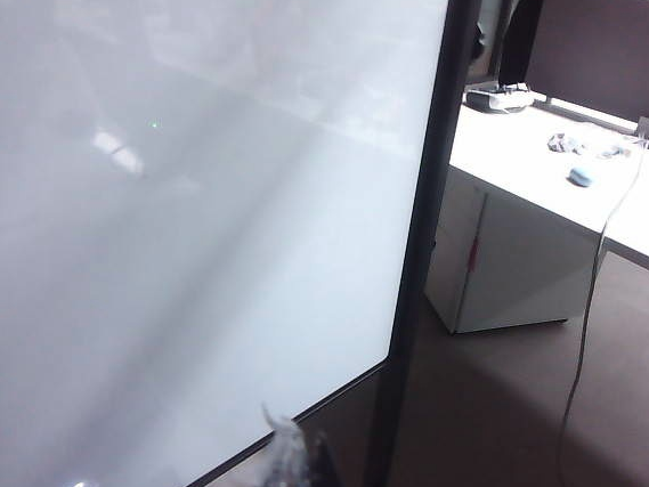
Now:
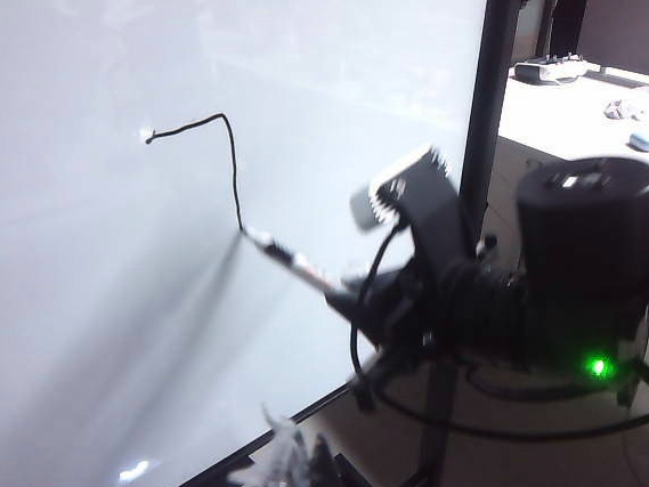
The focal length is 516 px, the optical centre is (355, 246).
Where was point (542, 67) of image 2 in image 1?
[491, 96]
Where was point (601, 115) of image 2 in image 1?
[545, 147]
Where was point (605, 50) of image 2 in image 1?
[551, 82]
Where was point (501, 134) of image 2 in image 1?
[452, 162]
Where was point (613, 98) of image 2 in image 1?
[556, 131]
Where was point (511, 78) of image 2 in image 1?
[463, 104]
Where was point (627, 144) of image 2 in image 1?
[568, 178]
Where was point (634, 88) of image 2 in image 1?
[577, 122]
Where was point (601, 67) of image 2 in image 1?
[547, 98]
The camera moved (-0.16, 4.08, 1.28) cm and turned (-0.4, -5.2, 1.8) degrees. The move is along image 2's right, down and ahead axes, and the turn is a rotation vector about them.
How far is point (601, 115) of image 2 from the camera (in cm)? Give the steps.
Same point in image 1: (545, 147)
Lens distortion: small
With the camera's turn undone = (545, 147) rotated by (0.4, 5.2, -1.8) degrees = (597, 132)
Shift in y = 132 - 115 = 17 px
Pixels from centre = 132 - 246 = -114 px
Depth = (focal length * move down - pixels from centre * move ahead) / shift = (516 * 4.08 - (-114) * 1.28) / 17 = (2105.28 - (-145.92)) / 17 = 2251.2 / 17 = 132.4 cm
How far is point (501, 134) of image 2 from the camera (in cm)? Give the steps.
Same point in image 1: (452, 162)
Lens distortion: small
With the camera's turn undone = (452, 162) rotated by (0.4, 5.2, -1.8) degrees = (499, 153)
Shift in y = 153 - 134 = 19 px
Pixels from centre = 153 - 246 = -93 px
Depth = (focal length * move down - pixels from centre * move ahead) / shift = (516 * 4.08 - (-93) * 1.28) / 19 = (2105.28 - (-119.04)) / 19 = 2224.32 / 19 = 117.1 cm
